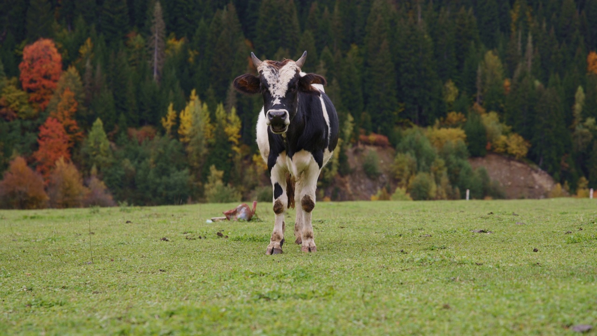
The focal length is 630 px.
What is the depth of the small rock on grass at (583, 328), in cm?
575.8
